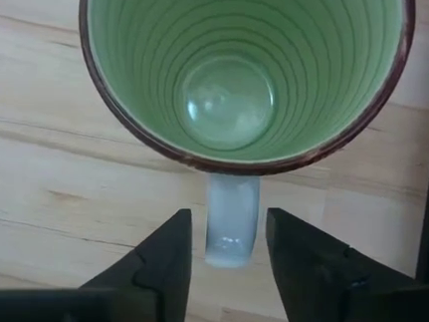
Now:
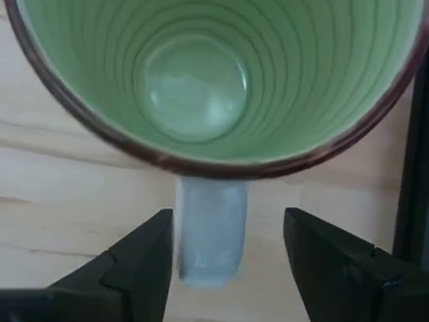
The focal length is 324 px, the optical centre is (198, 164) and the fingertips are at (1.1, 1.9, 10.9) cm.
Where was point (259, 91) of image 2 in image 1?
[283, 106]
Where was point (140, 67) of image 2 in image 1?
[180, 85]
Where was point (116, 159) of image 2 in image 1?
[158, 163]
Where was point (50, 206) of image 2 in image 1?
[101, 202]
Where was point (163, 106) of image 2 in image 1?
[199, 118]
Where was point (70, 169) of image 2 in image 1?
[118, 171]
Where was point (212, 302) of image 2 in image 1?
[240, 294]
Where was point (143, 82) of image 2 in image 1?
[182, 98]
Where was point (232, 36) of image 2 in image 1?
[260, 56]
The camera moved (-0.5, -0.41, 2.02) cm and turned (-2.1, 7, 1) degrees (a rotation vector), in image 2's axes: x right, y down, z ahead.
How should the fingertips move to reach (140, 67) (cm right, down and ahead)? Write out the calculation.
Same point in image 1: (180, 85)
Lens distortion: small
With the camera's turn undone = (180, 85) rotated by (2.1, -7, -1) degrees = (138, 72)
Disparity in y = 72 − 67 = 5 px, too small to triangulate
Estimated depth ≈ 15.0 cm
Right of the camera = (x − centre x) × depth ÷ focal length = (140 − 198) × 15.0 ÷ 324 = -2.7 cm
Down from the camera = (y − centre y) × depth ÷ focal length = (67 − 164) × 15.0 ÷ 324 = -4.5 cm
From the fingertips = (right, down, depth) − fingertips = (-2.7, -4.5, 15.0) − (1.1, 1.9, 10.9) = (-3.8, -6.4, 4.1) cm
Would closing now pinch that exact spot? no
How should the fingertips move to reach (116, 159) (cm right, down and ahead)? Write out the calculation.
Same point in image 1: (158, 163)
Lens distortion: small
With the camera's turn undone = (158, 163) rotated by (2.1, -7, -1) degrees = (117, 152)
Disparity in y = 152 − 159 = -7 px, too small to triangulate
Estimated depth ≈ 15.9 cm
Right of the camera = (x − centre x) × depth ÷ focal length = (116 − 198) × 15.9 ÷ 324 = -4.0 cm
Down from the camera = (y − centre y) × depth ÷ focal length = (159 − 164) × 15.9 ÷ 324 = -0.2 cm
From the fingertips = (right, down, depth) − fingertips = (-4.0, -0.2, 15.9) − (1.1, 1.9, 10.9) = (-5.1, -2.1, 5.0) cm
Would closing now pinch that exact spot? no
